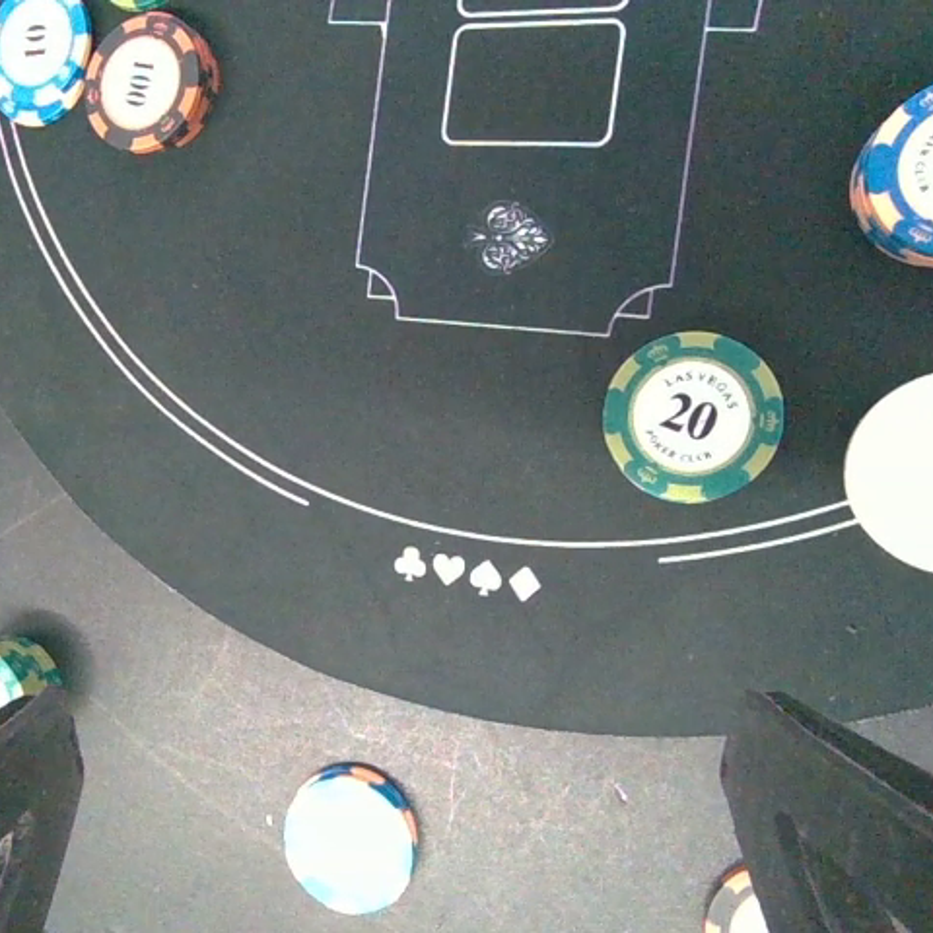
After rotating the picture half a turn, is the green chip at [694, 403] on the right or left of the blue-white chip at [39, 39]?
left

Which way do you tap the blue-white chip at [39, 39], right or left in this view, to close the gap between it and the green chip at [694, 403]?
right

